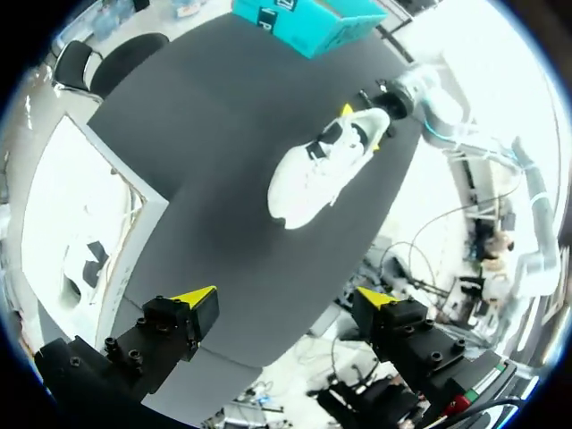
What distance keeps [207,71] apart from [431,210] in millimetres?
2481

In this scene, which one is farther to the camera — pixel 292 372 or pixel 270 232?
pixel 292 372

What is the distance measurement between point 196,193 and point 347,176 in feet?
0.832

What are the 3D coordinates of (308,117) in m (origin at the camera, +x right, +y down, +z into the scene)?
(0.046, -0.212, 0.352)

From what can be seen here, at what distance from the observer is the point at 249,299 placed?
1.109 feet

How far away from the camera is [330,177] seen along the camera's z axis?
28.3cm

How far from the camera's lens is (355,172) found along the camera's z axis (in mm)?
297

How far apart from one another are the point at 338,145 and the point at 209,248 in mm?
278

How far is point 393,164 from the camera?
0.448 metres

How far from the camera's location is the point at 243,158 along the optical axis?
316mm

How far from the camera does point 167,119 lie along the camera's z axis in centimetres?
25.9

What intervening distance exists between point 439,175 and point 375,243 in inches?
71.03

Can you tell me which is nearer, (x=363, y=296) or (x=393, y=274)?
(x=363, y=296)

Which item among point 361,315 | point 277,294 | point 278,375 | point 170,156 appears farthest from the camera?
point 278,375

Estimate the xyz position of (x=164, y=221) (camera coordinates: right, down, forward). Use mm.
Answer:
(-209, 3, 276)

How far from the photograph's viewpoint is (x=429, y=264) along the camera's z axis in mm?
1902

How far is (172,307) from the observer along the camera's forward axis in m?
0.067

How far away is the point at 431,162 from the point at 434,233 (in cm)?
91.9

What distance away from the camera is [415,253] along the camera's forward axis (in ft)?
5.717

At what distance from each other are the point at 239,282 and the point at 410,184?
1938 mm

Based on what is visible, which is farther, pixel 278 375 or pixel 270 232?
pixel 278 375

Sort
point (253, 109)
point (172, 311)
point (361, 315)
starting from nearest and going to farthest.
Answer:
point (172, 311), point (361, 315), point (253, 109)

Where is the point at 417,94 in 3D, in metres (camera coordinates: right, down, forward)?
(0.337, -0.321, 0.316)
